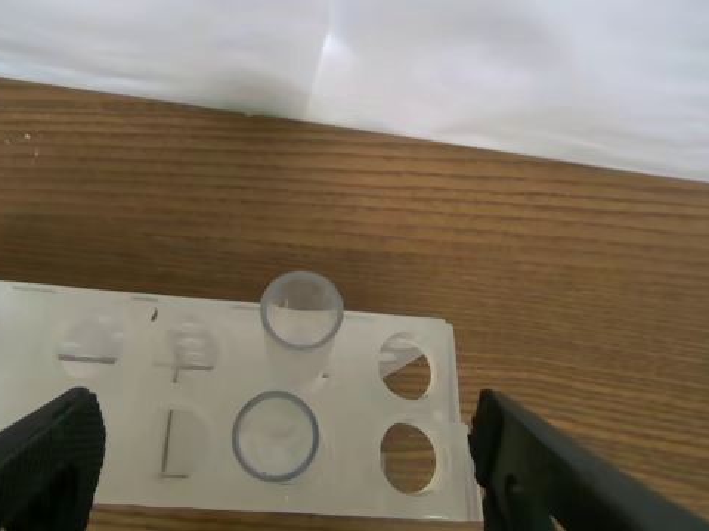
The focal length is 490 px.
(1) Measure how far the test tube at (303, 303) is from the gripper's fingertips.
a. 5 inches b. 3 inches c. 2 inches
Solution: c. 2 inches
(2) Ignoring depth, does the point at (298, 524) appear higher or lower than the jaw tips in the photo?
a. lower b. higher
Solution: a. lower
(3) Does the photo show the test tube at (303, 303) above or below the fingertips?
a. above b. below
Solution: a. above
